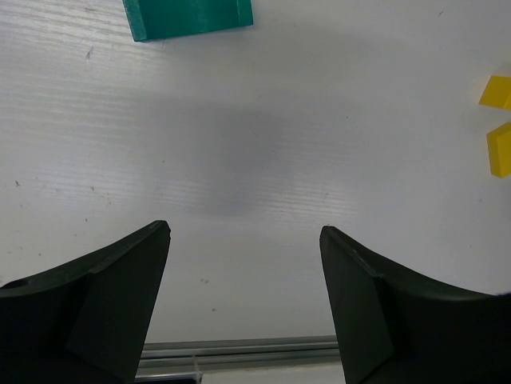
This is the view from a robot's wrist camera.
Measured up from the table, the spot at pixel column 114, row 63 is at 0.0 centimetres.
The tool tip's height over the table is 11.7 centimetres.
